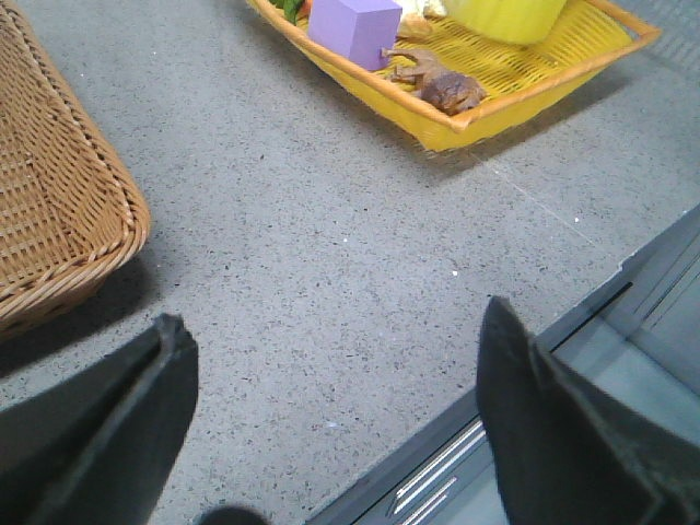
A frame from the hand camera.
- Pick the farther one: the point at (173, 370) or the point at (193, 188).
- the point at (193, 188)
- Pick the farther one: the point at (252, 360) or the point at (638, 258).
- the point at (638, 258)
- Pick the farther one: the point at (639, 106) or the point at (394, 385).
- the point at (639, 106)
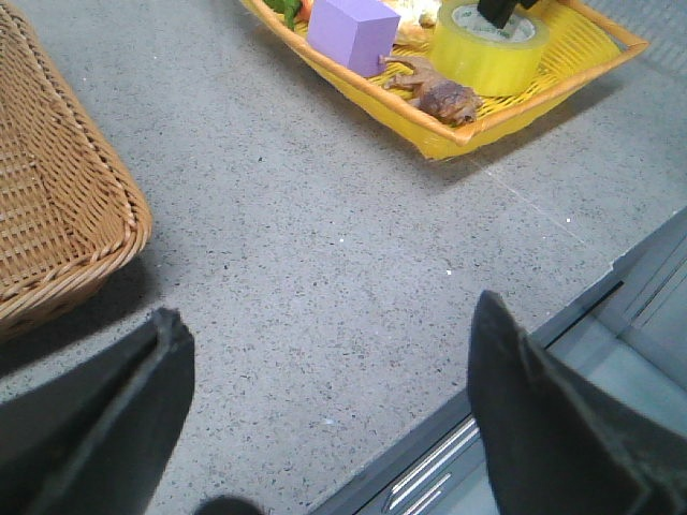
- Pick the farther one: the point at (166, 151) or the point at (277, 438).
- the point at (166, 151)
- Pick the farther one: the point at (251, 407) or the point at (335, 309).
- the point at (335, 309)
- Pick the farther one: the point at (307, 325) or the point at (465, 246).
- the point at (465, 246)
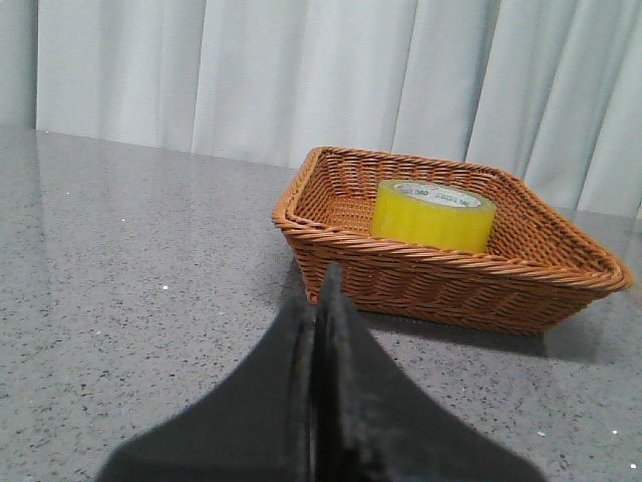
- Pick the farther one: the point at (135, 320) or the point at (385, 30).
- the point at (385, 30)
- Pick the farther one: the point at (287, 164) or the point at (385, 216).
- the point at (287, 164)
- Pick the farther one: the point at (552, 463) or the point at (475, 307).
- the point at (475, 307)
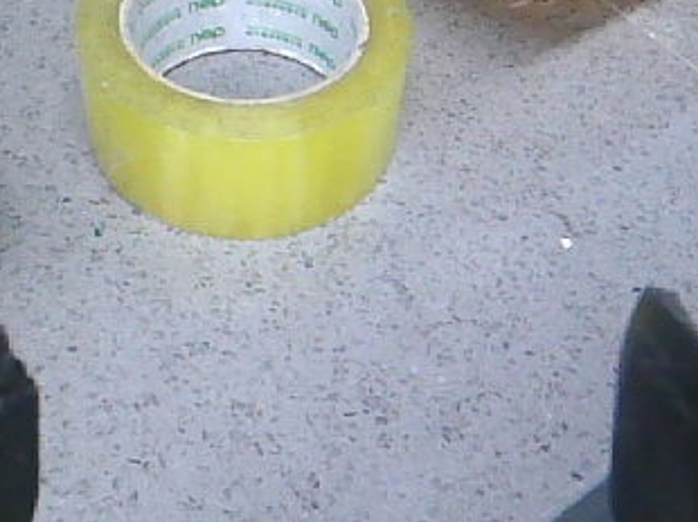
- Pick the farther one: the point at (354, 25) or the point at (636, 383).
- the point at (354, 25)
- Pick the farther one: the point at (260, 30) or the point at (127, 172).
- the point at (260, 30)
- Pick the farther one: the point at (539, 59) or the point at (419, 399).
- the point at (539, 59)
